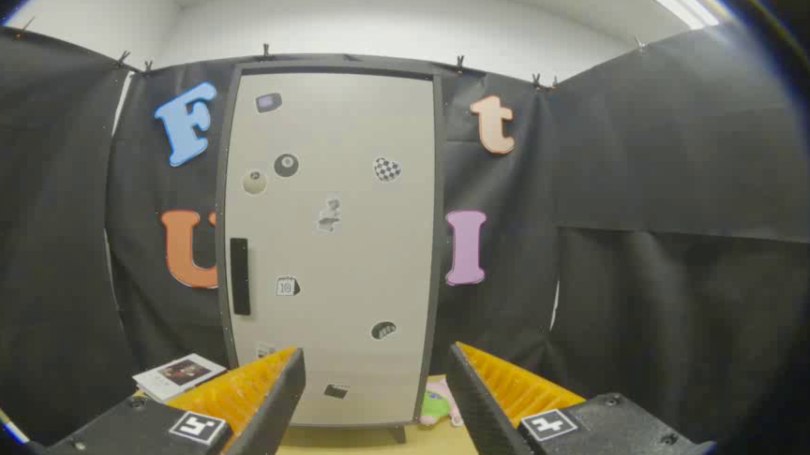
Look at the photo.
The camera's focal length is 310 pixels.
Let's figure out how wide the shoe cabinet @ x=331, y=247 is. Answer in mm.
I'd estimate 359 mm.

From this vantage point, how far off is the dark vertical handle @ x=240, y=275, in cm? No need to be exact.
Approximately 49 cm.

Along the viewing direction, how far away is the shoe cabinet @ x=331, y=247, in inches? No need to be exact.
Approximately 20 in.

